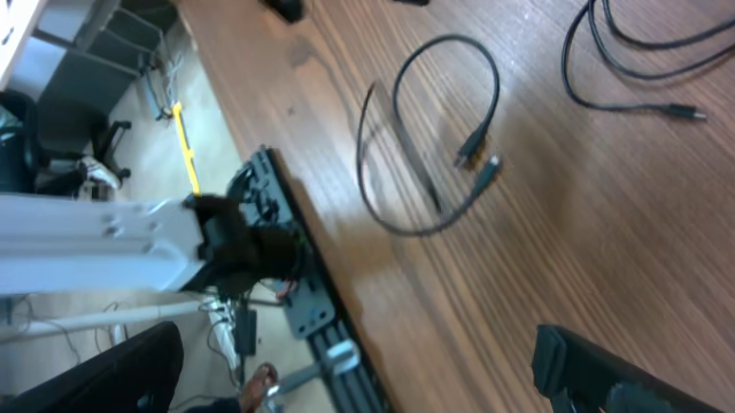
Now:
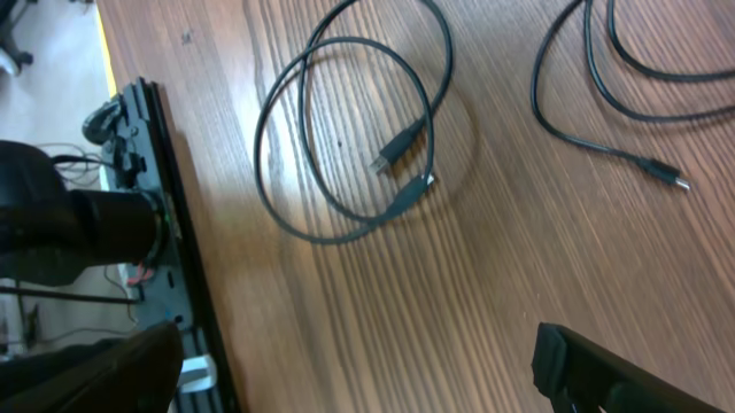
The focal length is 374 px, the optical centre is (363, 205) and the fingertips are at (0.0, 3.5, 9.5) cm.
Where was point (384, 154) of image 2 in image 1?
[462, 153]
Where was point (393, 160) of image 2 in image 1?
[469, 155]
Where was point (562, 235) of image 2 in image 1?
[616, 177]
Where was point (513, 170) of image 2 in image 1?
[565, 140]
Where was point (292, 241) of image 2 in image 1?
[401, 240]
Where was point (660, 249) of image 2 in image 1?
[700, 168]
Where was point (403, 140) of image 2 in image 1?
[474, 139]
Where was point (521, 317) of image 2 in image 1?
[602, 248]
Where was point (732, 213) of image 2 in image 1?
out of view
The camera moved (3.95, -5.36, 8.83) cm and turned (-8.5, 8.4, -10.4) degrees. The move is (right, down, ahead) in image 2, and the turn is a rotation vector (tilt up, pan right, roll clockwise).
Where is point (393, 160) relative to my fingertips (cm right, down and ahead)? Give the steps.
Match in image 1: (469, 155)
Lens distortion: small
Corrected for the turn = (469, 155) rotated by (8.5, -8.4, 10.4) degrees = (426, 115)
Parallax in y = 115 − 160 = -45 px
Pixels from centre = 115 − 205 = -90 px
Depth = (focal length × move down − pixels from centre × move ahead) ÷ parallax = (374 × (-5.36) − (-90) × 8.83) ÷ (-45) = (-2004.64 − (-794.7)) ÷ (-45) = -1209.94 ÷ (-45) = 26.9 cm
Right of the camera = (x − centre x) × depth ÷ focal length = (393 − 363) × 26.9 ÷ 374 = 2.2 cm
Down from the camera = (y − centre y) × depth ÷ focal length = (160 − 205) × 26.9 ÷ 374 = -3.2 cm
Offset = (right, down, depth) − fingertips = (2.2, -3.2, 26.9) − (0.0, 3.5, 9.5) = (2.2, -6.7, 17.4) cm
Is that point where the fingertips would close? no
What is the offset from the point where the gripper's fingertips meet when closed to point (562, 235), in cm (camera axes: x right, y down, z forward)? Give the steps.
Match in image 1: (616, 177)
Lens distortion: small
Corrected for the turn = (616, 177) rotated by (8.5, -8.4, 10.4) degrees = (551, 164)
Parallax in y = 164 − 235 = -71 px
Pixels from centre = 164 − 205 = -41 px
Depth = (focal length × move down − pixels from centre × move ahead) ÷ parallax = (374 × (-5.36) − (-41) × 8.83) ÷ (-71) = (-2004.64 − (-362.03)) ÷ (-71) = -1642.61 ÷ (-71) = 23.1 cm
Right of the camera = (x − centre x) × depth ÷ focal length = (562 − 363) × 23.1 ÷ 374 = 12.3 cm
Down from the camera = (y − centre y) × depth ÷ focal length = (235 − 205) × 23.1 ÷ 374 = 1.9 cm
Offset = (right, down, depth) − fingertips = (12.3, 1.9, 23.1) − (0.0, 3.5, 9.5) = (12.3, -1.6, 13.6) cm
Is that point where the fingertips would close? no
